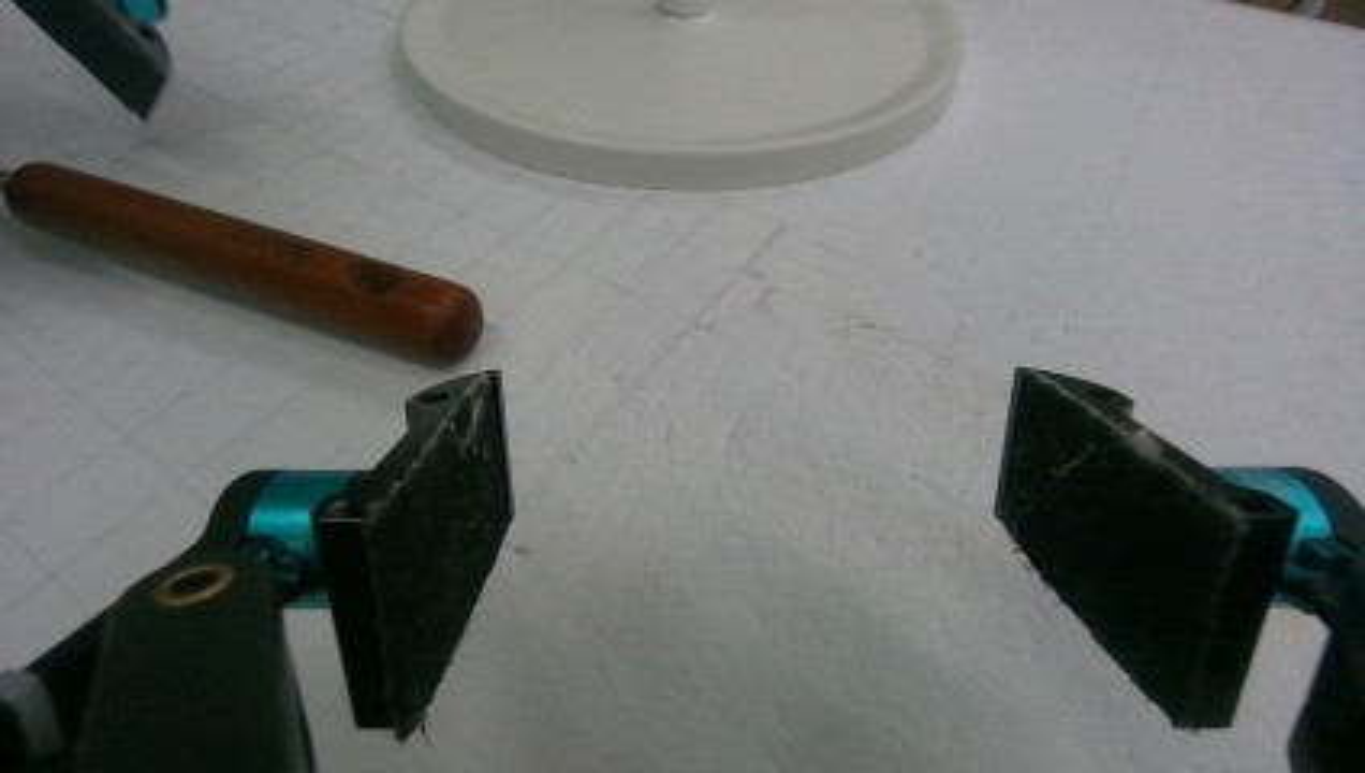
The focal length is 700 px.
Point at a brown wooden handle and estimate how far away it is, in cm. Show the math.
Position in the image: (384, 304)
Endpoints: (232, 291), (253, 223)
Apparent size = √((253 − 232)² + (291 − 223)²) = 71 px
Real size ≈ 1.6 cm
Depth = focal length × real size / apparent size = 700 × 1.6 / 71 = 15.8 cm
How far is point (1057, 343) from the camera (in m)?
0.17
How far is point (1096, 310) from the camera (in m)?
0.17
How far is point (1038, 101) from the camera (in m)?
0.24
